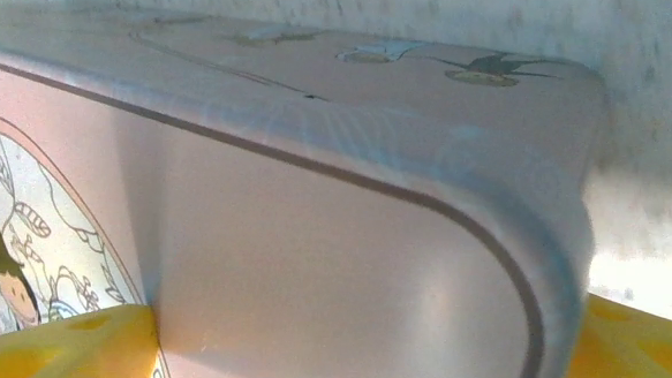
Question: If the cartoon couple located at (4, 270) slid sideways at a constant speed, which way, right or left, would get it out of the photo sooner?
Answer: left

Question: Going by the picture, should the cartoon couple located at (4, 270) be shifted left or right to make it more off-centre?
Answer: left

